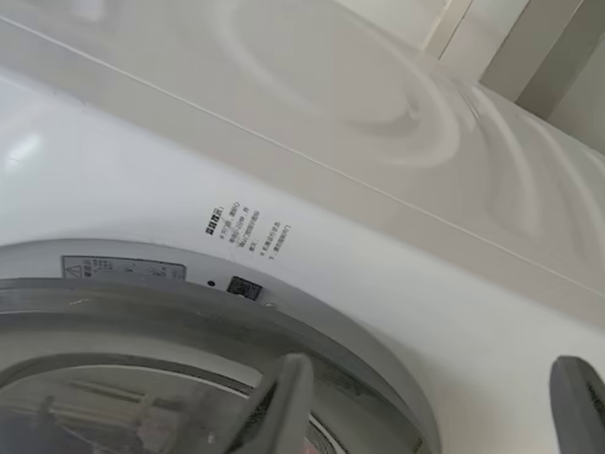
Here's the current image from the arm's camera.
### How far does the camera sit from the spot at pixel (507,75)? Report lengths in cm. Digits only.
103.8

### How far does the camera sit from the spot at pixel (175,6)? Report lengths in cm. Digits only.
47.8

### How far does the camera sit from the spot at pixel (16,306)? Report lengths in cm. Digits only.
36.8

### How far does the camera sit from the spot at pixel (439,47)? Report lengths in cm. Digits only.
106.4

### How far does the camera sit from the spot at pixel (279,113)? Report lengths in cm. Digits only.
42.2

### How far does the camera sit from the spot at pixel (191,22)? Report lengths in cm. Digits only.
46.7

